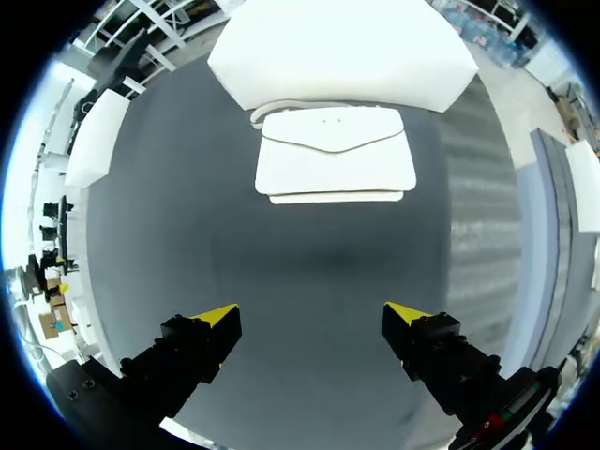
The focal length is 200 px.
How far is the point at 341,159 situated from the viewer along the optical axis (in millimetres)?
224

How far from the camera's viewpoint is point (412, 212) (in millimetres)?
270

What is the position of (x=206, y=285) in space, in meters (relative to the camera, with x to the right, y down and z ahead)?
(-0.187, 0.095, 0.314)

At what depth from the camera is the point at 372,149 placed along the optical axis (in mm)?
220

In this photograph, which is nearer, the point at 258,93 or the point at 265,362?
the point at 258,93

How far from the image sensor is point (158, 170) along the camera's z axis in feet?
1.11

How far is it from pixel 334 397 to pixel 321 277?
0.818ft

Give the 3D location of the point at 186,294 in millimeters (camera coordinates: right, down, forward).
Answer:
(-245, 123, 322)

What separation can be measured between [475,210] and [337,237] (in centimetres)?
25.0

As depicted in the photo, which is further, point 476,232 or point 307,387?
point 307,387

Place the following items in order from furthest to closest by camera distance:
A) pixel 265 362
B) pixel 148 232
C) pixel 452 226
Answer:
pixel 148 232
pixel 265 362
pixel 452 226

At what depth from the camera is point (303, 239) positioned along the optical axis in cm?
29.1

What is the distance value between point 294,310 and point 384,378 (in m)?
0.21

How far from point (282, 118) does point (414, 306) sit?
1.113ft

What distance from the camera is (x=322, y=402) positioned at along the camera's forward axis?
27.9 cm

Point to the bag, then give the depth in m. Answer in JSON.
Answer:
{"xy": [337, 155], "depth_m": 0.225}

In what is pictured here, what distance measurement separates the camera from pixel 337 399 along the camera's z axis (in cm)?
27.6

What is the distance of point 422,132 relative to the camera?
26.7cm
